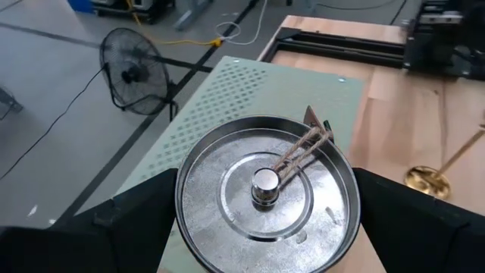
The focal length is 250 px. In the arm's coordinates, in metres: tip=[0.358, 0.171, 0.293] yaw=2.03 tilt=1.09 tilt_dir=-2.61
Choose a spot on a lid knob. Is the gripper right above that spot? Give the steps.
Lid knob: pixel (265, 190)
Going straight down, the gripper lands at: (267, 181)
Error right in the image ≈ 0.000 m
Error up in the image ≈ -0.010 m
Image right, in the arm's axes = (cos(yaw), sin(yaw)) = (cos(2.03), sin(2.03)) = (-0.443, 0.896)
Image up, in the arm's axes = (-sin(yaw), cos(yaw)) = (-0.896, -0.443)
Move = error right × image right + error up × image up = 0.000 × (-0.443, 0.896) + (-0.010) × (-0.896, -0.443) = (0.009, 0.004) m
New position = tip + move = (0.358, 0.171) + (0.009, 0.004) = (0.367, 0.175) m
Length of the move = √(0.009² + 0.004²) = 0.010 m
Lined up (within 0.02 m)? 0.010 < 0.02, so yes
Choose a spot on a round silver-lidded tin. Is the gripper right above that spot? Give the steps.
Round silver-lidded tin: pixel (255, 230)
Going straight down, the gripper lands at: (267, 181)
Error right in the image ≈ -0.006 m
Error up in the image ≈ -0.021 m
Image right, in the arm's axes = (cos(yaw), sin(yaw)) = (cos(2.03), sin(2.03)) = (-0.443, 0.896)
Image up, in the arm's axes = (-sin(yaw), cos(yaw)) = (-0.896, -0.443)
Move = error right × image right + error up × image up = -0.006 × (-0.443, 0.896) + (-0.021) × (-0.896, -0.443) = (0.021, 0.004) m
New position = tip + move = (0.358, 0.171) + (0.021, 0.004) = (0.379, 0.175) m
Length of the move = √(0.021² + 0.004²) = 0.021 m
Lined up (within 0.02 m)? 0.021 ≥ 0.02, so no
